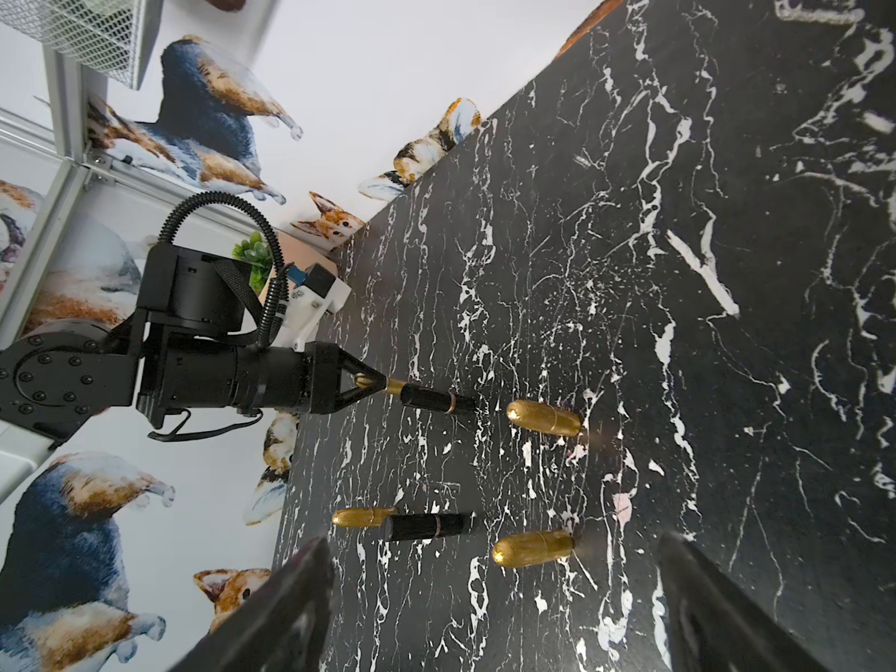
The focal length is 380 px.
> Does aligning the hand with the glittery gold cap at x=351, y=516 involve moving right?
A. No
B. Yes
A
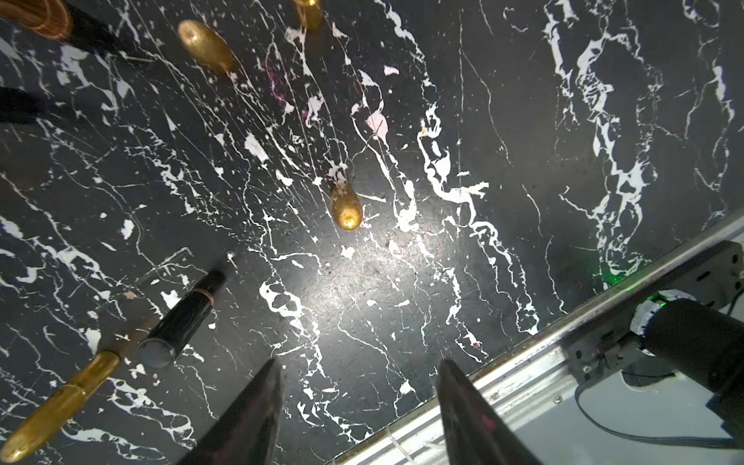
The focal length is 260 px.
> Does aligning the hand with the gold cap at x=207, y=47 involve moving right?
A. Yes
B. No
B
